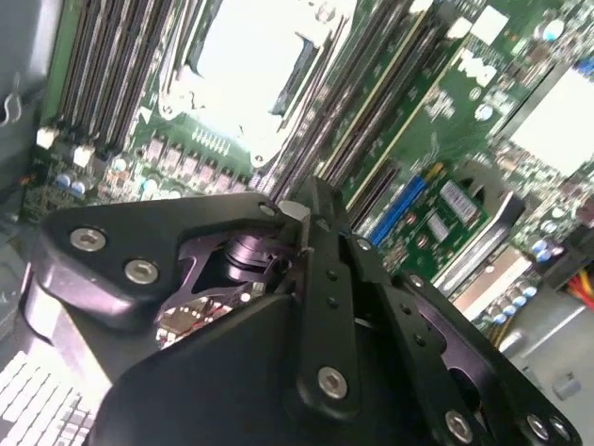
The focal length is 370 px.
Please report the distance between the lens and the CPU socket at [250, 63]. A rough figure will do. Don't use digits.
one hundred eighty-three millimetres
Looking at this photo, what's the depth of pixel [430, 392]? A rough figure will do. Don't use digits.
seventy-three millimetres
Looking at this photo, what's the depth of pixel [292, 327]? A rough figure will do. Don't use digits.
eighty millimetres
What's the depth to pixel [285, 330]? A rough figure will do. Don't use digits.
eighty millimetres
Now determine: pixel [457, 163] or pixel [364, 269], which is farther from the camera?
pixel [457, 163]
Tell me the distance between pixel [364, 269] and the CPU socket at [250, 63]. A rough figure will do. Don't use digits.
one hundred twenty-two millimetres
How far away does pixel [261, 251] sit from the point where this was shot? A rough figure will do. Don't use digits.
one hundred eighteen millimetres
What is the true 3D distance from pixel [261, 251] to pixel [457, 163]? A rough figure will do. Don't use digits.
one hundred forty-six millimetres
